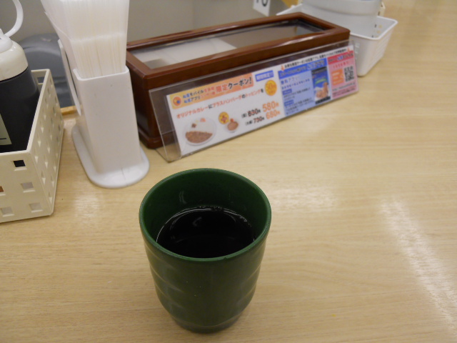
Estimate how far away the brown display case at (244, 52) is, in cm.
48.5
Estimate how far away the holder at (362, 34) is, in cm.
62.9
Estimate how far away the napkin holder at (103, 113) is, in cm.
37.3
